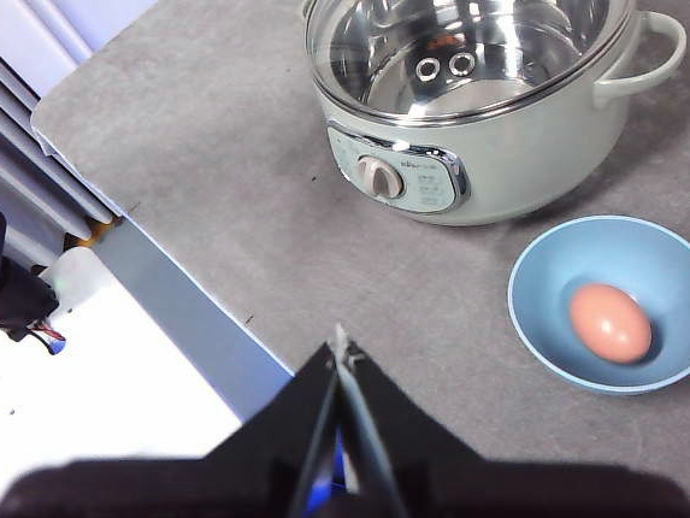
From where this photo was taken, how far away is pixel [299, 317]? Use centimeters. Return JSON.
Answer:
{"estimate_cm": 46.2}
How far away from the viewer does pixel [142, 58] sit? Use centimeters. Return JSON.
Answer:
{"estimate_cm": 75.2}
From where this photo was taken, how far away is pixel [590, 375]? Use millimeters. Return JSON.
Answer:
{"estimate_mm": 359}
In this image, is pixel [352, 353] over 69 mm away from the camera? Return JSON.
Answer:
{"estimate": true}
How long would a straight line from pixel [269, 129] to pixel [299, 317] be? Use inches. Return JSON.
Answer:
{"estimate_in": 9.5}
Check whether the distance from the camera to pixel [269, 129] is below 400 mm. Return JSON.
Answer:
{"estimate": false}
